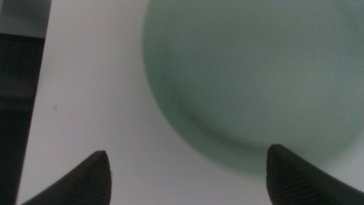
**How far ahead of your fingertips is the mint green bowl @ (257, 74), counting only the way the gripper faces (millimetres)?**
105 millimeters

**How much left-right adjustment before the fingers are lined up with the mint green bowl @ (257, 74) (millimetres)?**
58 millimeters right

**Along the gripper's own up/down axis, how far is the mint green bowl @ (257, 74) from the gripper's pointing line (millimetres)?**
18 millimeters up

